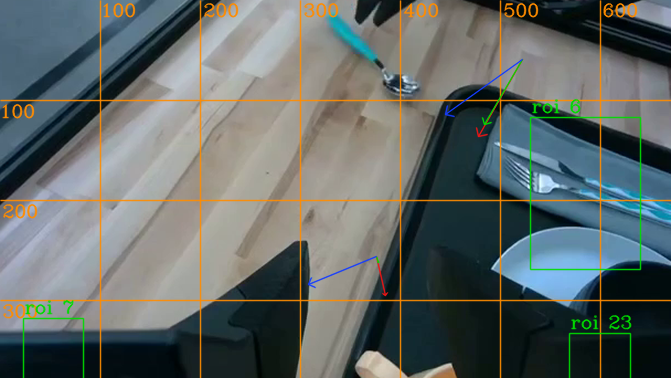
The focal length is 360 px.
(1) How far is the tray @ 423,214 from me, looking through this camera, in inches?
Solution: About 15.2 inches
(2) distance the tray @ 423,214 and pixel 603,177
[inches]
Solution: About 9.3 inches
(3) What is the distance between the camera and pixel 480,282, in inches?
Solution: About 3.0 inches
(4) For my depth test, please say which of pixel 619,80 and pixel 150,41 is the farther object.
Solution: Pixel 619,80
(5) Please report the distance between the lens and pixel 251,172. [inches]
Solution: About 15.6 inches
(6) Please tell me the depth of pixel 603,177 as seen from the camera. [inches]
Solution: About 16.9 inches
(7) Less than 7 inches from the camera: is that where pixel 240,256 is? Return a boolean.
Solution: False
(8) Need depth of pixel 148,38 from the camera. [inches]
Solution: About 18.4 inches
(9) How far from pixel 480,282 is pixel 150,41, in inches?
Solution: About 20.5 inches
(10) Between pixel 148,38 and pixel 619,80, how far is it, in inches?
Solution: About 27.0 inches
